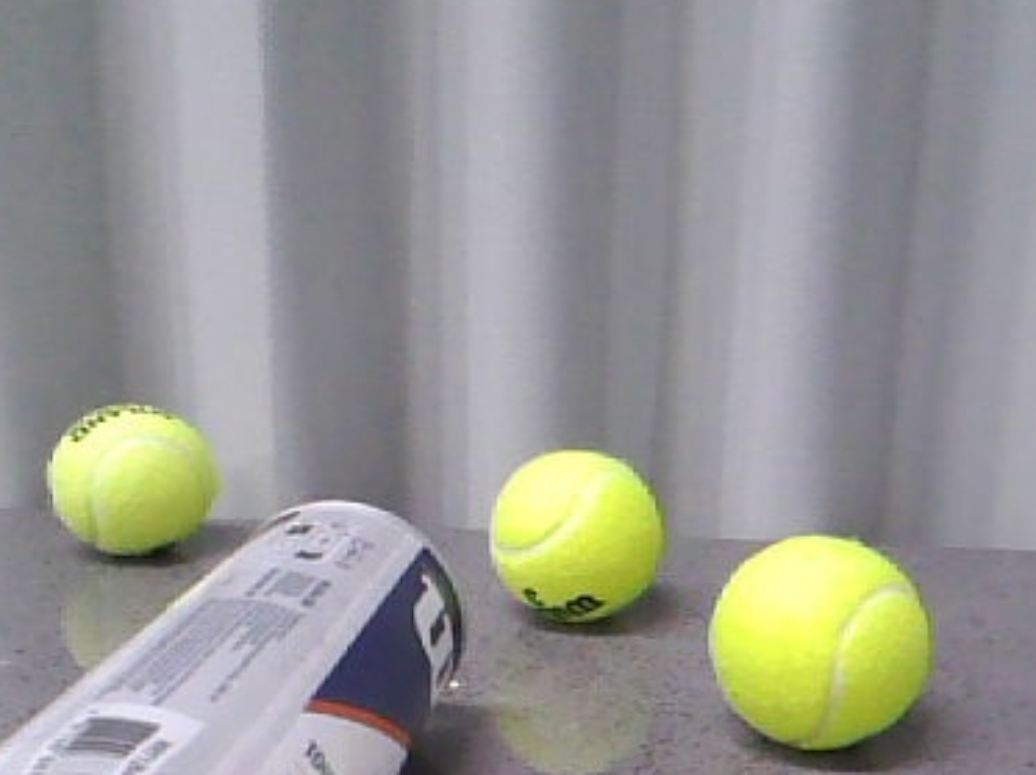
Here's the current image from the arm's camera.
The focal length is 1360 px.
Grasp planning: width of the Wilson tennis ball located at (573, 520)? About 67 mm.
